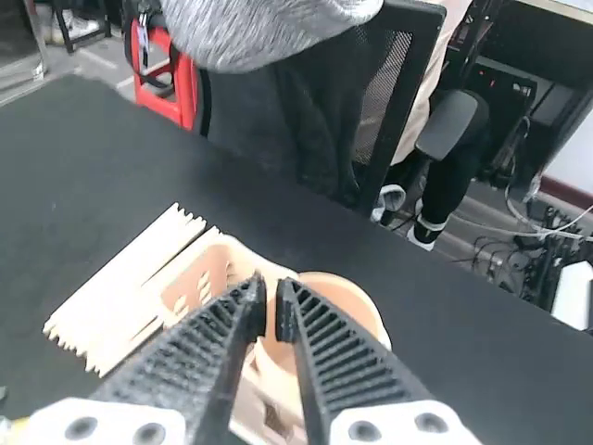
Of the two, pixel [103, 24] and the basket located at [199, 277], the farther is pixel [103, 24].
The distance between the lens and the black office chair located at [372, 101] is 26.0in.
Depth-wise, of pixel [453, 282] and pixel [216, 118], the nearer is pixel [453, 282].
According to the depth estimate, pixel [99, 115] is 25.5in from the camera.
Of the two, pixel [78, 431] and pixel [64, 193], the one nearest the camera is pixel [78, 431].
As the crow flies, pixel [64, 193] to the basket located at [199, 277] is 12.7in.
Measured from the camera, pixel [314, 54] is 23.3in away.
